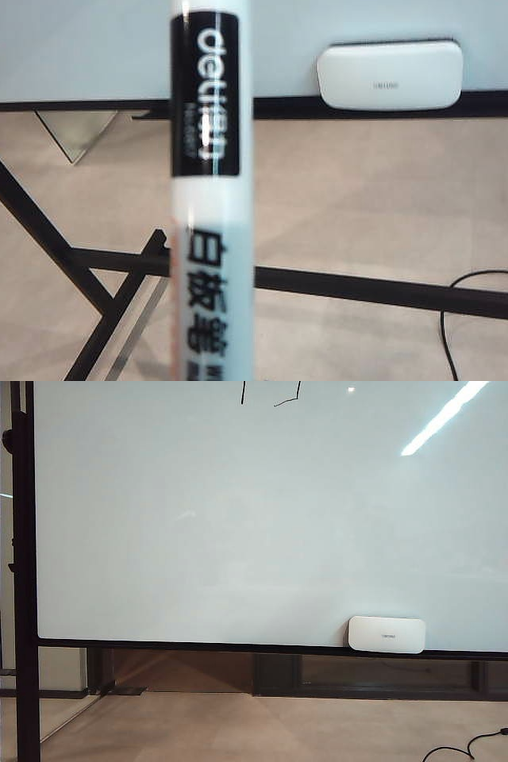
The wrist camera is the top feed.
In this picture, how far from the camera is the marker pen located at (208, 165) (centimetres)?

Approximately 7.9 centimetres.

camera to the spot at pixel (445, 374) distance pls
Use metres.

It's roughly 0.922 metres from the lens.

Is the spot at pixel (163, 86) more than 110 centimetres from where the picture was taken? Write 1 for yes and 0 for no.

0

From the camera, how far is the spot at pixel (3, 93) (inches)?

Roughly 27.6 inches.

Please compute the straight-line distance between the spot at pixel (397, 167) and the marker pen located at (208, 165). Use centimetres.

My estimate is 136.6 centimetres.

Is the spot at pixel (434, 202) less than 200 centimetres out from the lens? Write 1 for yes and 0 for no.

1

